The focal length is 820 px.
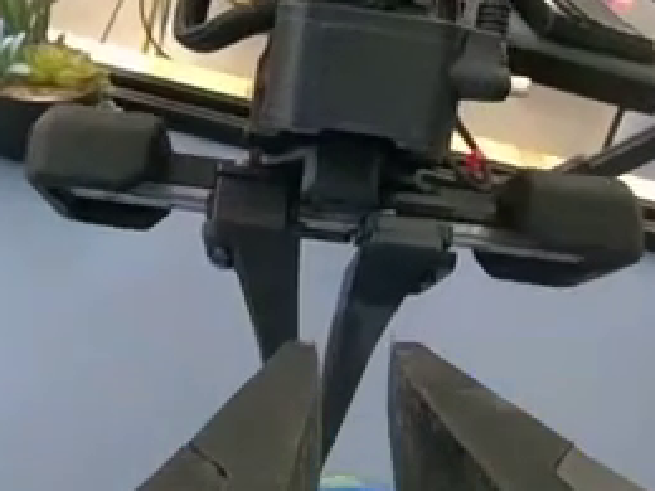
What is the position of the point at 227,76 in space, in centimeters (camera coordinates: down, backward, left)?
(-16.9, -81.3, 10.1)

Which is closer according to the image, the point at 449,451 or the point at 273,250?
the point at 449,451

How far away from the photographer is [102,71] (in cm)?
59.5

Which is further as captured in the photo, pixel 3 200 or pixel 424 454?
pixel 3 200

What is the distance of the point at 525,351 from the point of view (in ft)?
1.744

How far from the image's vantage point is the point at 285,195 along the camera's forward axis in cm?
24.5

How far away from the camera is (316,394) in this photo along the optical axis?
8.9 cm

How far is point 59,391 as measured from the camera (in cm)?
40.3

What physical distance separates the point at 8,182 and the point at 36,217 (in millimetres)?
51

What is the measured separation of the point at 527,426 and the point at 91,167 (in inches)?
7.23

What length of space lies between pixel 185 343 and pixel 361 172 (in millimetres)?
252

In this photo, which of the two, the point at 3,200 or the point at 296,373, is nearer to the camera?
the point at 296,373

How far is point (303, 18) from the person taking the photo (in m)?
0.213

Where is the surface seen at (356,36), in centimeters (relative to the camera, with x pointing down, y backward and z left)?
(-5.3, -20.9, -0.7)

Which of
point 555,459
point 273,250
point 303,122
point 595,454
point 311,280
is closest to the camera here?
point 555,459

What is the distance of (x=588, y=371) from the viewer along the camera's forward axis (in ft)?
1.731

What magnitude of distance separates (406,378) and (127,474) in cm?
30.4

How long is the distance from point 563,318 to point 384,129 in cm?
39.9

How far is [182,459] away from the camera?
0.072m

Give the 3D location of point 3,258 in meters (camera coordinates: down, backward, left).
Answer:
(0.008, -0.487, 0.198)

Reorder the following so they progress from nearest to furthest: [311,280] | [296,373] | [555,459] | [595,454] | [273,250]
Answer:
1. [555,459]
2. [296,373]
3. [273,250]
4. [595,454]
5. [311,280]

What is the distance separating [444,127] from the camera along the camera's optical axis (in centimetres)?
21.6

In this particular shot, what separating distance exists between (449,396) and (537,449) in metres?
0.014
